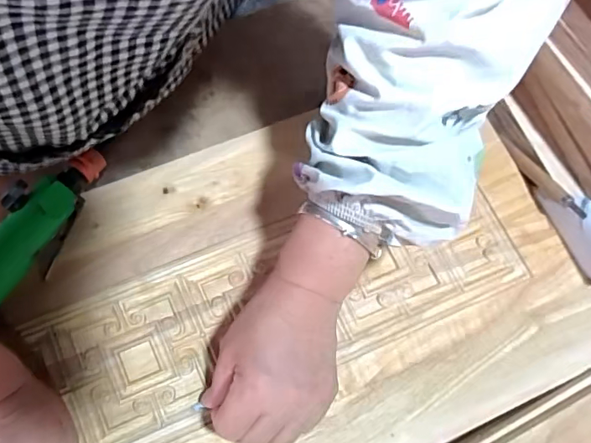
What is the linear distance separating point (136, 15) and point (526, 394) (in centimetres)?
40.3

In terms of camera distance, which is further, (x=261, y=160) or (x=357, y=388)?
(x=261, y=160)

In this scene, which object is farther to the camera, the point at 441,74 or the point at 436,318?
the point at 436,318

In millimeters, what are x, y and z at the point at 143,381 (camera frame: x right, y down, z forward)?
(-127, 134, 362)

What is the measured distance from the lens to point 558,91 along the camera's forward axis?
47.4cm

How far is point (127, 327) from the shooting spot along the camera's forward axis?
1.241 ft

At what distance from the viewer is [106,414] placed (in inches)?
13.63

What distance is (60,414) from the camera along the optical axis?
1.052 ft

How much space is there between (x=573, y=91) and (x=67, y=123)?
1.367ft

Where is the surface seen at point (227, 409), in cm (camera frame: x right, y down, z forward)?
(-4.7, 12.9, 30.0)

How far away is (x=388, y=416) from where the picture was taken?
384 millimetres

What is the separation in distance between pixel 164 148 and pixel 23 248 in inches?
6.50

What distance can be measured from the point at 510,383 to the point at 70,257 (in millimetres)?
395

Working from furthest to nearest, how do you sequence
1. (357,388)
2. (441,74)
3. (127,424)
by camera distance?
1. (357,388)
2. (127,424)
3. (441,74)

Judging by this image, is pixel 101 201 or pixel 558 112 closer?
pixel 101 201

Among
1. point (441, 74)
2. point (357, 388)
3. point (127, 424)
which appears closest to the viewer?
point (441, 74)

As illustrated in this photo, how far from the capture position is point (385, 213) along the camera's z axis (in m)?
0.311

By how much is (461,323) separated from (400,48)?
9.78 inches

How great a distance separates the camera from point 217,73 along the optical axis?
1.656ft

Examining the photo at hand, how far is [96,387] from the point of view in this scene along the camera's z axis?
1.158ft

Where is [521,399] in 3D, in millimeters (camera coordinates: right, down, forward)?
(188, 153, 402)

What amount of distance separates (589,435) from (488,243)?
178 millimetres

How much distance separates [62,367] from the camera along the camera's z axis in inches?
13.88
